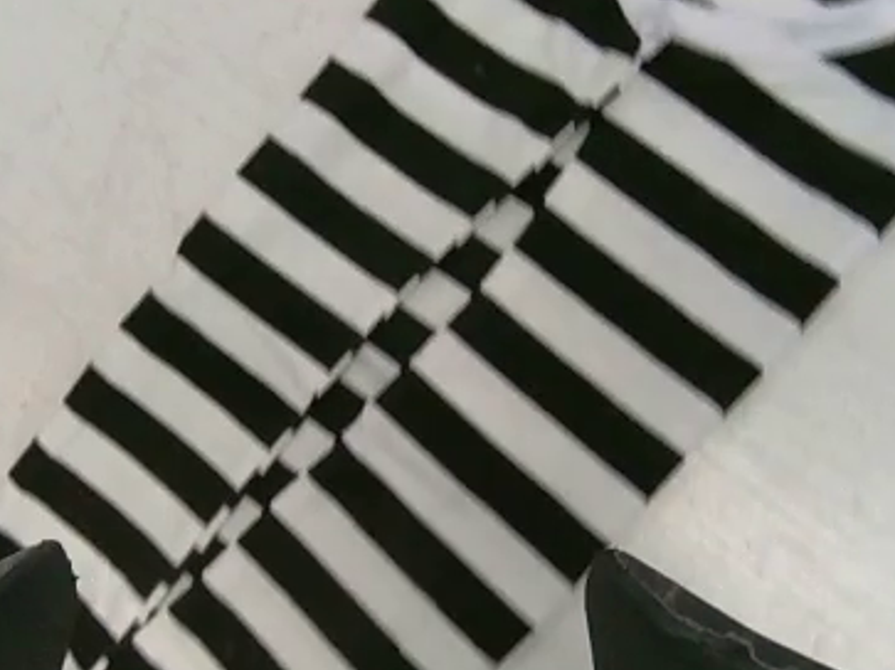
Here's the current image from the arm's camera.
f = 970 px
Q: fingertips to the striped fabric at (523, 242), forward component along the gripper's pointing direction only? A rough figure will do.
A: Something like 8in.
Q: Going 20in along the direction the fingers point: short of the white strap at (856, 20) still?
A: no
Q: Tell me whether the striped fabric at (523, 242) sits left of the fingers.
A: no
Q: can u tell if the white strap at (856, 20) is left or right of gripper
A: I'd say right.
